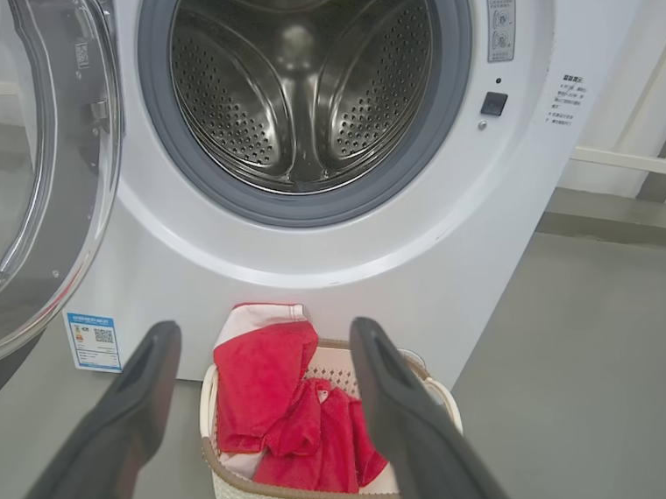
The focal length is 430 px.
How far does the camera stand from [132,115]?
16.99 inches

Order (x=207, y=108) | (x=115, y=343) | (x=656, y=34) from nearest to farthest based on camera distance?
1. (x=207, y=108)
2. (x=115, y=343)
3. (x=656, y=34)

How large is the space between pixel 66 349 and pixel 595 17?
0.823m

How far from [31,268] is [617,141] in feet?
5.426

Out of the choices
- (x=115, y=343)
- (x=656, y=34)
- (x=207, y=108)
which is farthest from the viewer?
(x=656, y=34)

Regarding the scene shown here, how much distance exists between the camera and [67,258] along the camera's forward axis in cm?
29.2

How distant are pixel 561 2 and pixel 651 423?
2.269 feet

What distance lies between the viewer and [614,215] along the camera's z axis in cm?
139.6

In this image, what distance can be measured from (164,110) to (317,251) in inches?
9.71

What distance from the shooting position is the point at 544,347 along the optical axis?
884 mm

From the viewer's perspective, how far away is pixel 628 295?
1.101m

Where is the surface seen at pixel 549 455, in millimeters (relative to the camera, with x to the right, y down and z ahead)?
(315, 305, 669)

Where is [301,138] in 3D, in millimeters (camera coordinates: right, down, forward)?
(-37, -128, 497)

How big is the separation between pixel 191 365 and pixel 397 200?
0.381 meters

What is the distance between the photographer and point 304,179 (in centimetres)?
51.7

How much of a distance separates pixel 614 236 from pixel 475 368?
837 millimetres

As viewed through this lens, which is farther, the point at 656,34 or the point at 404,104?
the point at 656,34

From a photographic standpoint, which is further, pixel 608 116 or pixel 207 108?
pixel 608 116

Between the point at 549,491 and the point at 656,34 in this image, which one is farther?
the point at 656,34

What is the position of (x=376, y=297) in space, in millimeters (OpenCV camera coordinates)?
(55, 62, 570)

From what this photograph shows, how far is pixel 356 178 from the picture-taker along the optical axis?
511 mm

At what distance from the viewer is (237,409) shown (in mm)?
506

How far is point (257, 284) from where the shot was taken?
0.546m
